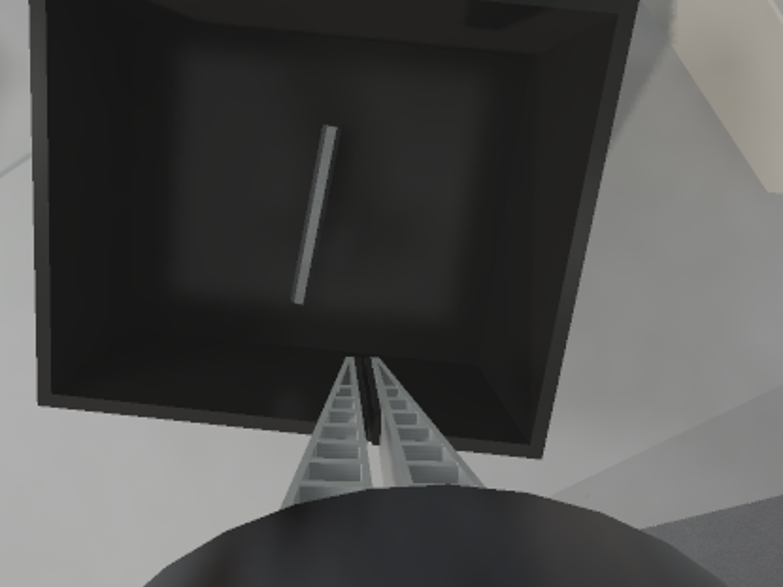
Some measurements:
[INFO] required lateral move for the bin at (225, 168): Left.
[INFO] EE vertical move in image to aim at the driver bit at (316, 214): Up.
[INFO] point (206, 346) vs point (774, 78) closer to fingers: Point (206, 346).
